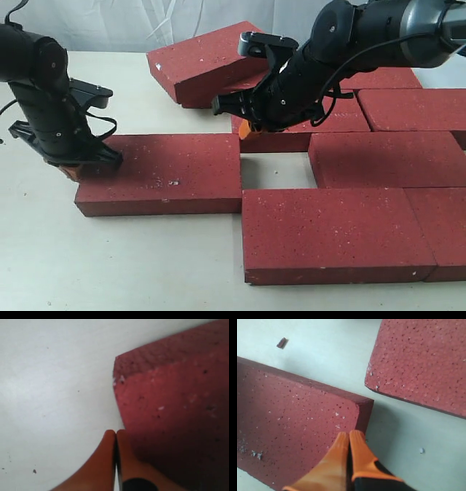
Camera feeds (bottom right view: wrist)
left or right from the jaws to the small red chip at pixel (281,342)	left
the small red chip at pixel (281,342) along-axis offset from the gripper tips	18cm
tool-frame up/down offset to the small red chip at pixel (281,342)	up: 6cm
